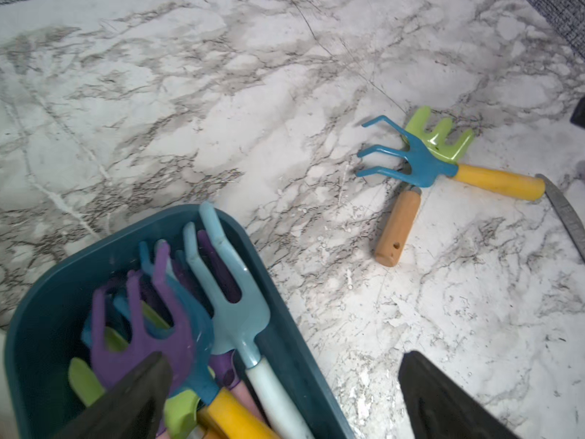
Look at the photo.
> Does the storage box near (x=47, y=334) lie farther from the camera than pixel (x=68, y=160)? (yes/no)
no
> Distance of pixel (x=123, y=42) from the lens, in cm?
29.1 centimetres
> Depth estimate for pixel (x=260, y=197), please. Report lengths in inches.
10.1 inches
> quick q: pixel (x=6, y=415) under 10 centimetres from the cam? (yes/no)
no
